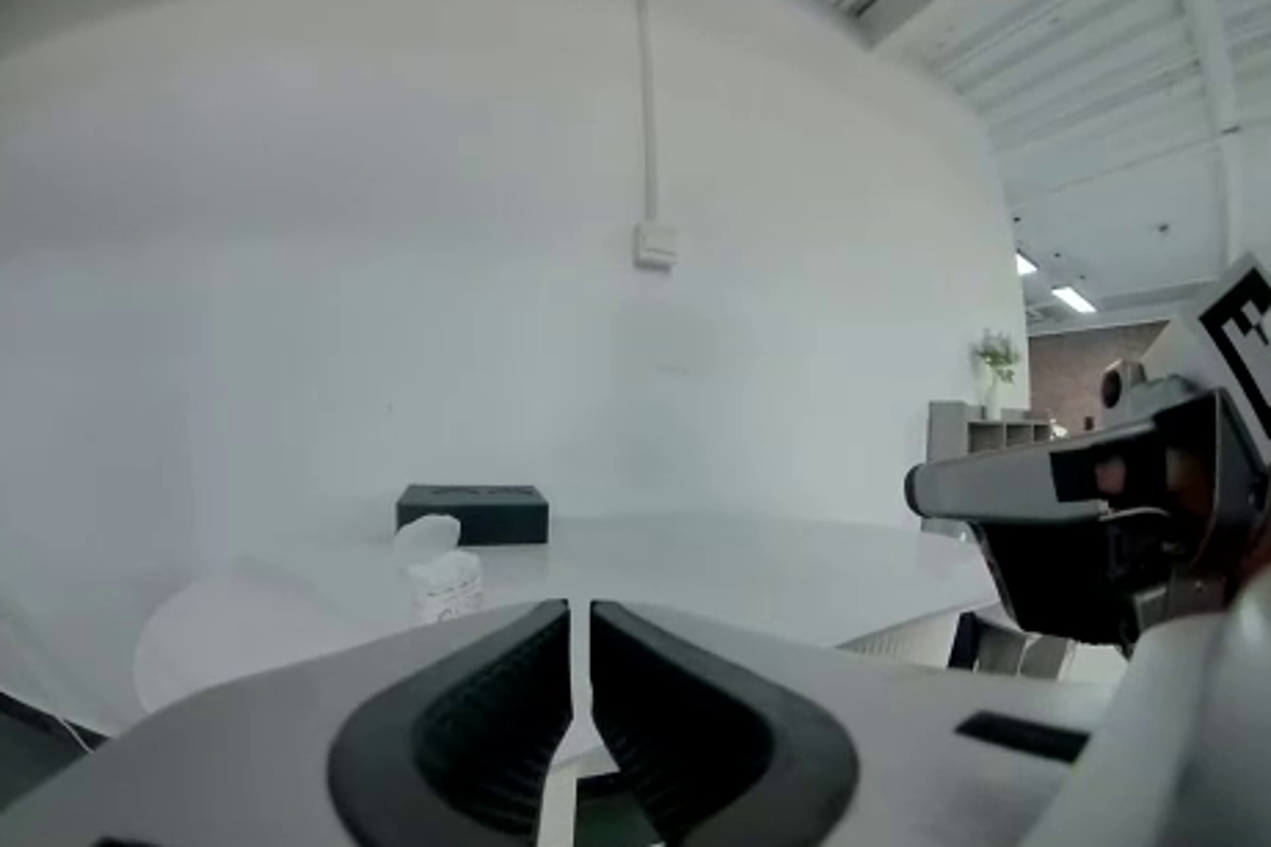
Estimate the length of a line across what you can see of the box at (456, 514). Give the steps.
True size: about 23.6 cm
Opposite edges: (395, 513), (547, 517)
Size in the image = sqrt((547 - 395)^2 + (517 - 513)^2) = 152 px
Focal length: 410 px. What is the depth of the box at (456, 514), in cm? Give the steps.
Distance = focal length * true size / size in the image = 410 * 23.6 / 152 = 63.7 cm
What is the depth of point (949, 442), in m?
1.043
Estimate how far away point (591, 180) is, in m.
0.821
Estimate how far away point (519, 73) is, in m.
0.778
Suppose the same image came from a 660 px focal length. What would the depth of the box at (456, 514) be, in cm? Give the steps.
Distance = focal length * true size / size in the image = 660 * 23.6 / 152 = 102.5 cm
